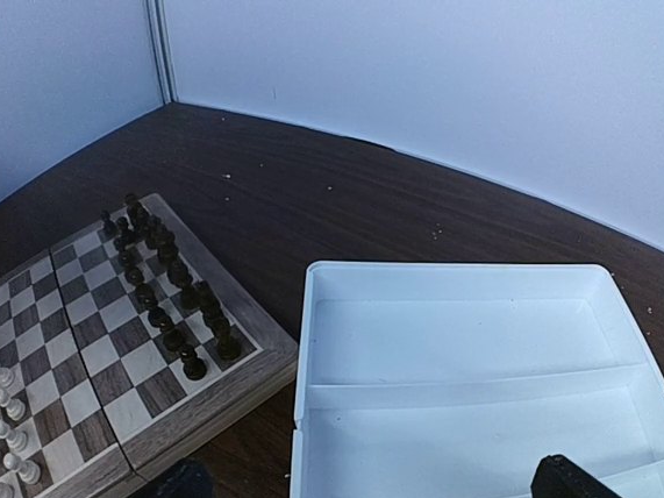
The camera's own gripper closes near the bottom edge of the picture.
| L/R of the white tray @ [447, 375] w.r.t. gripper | Right |
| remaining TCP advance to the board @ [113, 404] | 11 centimeters |
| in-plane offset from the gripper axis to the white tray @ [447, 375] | 6 centimeters right, then 9 centimeters down |
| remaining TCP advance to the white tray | 17 centimeters |
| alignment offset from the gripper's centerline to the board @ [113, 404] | 18 centimeters left, then 8 centimeters down |
